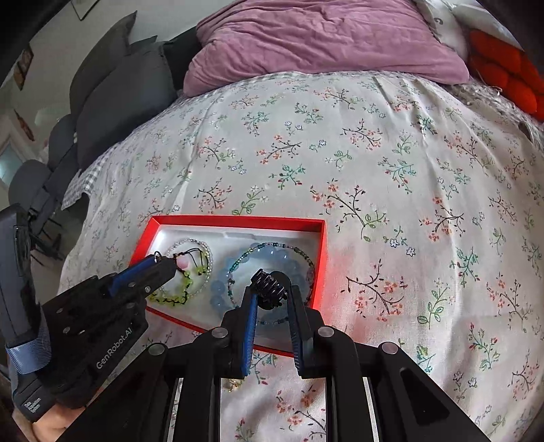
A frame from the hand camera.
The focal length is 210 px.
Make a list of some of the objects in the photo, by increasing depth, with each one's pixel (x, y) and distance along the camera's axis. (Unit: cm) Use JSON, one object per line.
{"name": "blue bead bracelet", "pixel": [279, 252], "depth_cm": 15.4}
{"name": "white pearl bracelet", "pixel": [207, 252], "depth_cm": 18.0}
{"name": "red and white box", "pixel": [227, 237], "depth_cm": 18.1}

